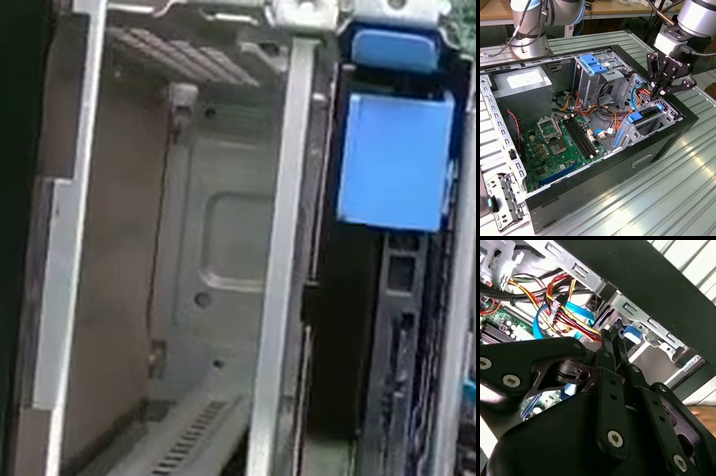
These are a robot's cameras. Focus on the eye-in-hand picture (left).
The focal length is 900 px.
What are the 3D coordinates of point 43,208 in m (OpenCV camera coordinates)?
(-0.036, -0.006, 0.178)

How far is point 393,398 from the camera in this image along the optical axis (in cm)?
18.6

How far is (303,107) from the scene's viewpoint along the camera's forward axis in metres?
0.184

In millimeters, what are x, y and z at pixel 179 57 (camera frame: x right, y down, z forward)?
(-16, -53, 265)

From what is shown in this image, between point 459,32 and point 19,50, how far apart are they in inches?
7.21

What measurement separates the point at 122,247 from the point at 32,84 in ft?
0.409

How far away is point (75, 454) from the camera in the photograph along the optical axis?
0.247m

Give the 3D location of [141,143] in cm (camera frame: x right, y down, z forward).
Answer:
(-3.1, -3.2, 30.5)

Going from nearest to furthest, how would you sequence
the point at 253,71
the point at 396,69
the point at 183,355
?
1. the point at 396,69
2. the point at 253,71
3. the point at 183,355

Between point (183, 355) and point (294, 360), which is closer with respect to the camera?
point (294, 360)

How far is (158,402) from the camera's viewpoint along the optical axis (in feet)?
1.135

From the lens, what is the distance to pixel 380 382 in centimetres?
18.6

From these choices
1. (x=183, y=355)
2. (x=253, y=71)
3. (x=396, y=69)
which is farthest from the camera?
(x=183, y=355)

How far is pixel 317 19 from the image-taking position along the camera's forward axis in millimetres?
178

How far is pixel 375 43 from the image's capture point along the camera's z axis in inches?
6.78

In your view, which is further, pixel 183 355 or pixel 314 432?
pixel 183 355

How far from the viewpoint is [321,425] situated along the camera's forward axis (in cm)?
18.8

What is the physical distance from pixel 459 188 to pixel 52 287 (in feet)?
0.278

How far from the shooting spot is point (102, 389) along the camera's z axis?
0.902ft

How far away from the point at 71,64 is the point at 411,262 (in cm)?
7.8

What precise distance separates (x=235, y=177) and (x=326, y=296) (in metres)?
0.159

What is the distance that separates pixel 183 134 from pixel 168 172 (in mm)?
16

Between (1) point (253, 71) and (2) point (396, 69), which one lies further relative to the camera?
(1) point (253, 71)
